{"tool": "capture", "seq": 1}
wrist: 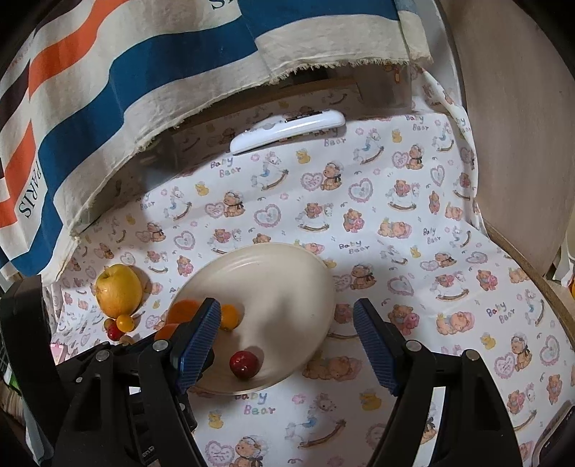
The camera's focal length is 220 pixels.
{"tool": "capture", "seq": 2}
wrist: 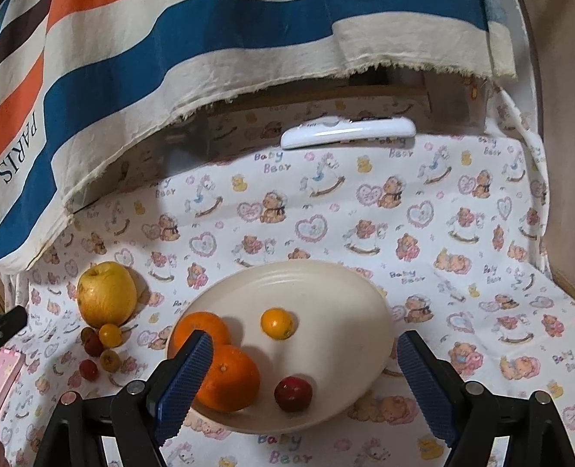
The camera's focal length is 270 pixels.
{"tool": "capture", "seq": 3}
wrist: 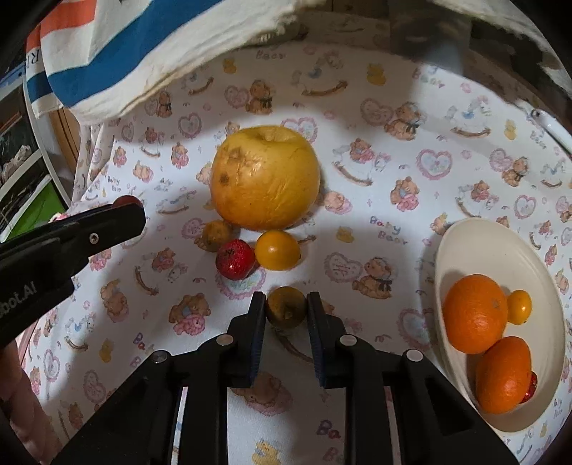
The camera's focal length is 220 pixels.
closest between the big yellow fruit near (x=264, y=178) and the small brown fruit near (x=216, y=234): The big yellow fruit.
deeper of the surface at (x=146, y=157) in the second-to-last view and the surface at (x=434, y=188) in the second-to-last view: The surface at (x=146, y=157) in the second-to-last view.
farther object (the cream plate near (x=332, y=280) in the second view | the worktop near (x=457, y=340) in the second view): The cream plate.
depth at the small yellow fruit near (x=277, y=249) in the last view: 6 inches.
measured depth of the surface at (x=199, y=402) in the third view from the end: 6 inches.
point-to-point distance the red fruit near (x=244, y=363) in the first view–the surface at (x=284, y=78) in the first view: 10 inches.
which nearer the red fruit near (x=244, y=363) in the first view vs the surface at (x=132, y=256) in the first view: The red fruit near (x=244, y=363) in the first view.
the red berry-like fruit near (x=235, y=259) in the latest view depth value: 5 inches.
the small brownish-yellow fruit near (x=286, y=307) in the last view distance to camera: 5 inches.
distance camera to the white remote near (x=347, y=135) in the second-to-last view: 10 inches.
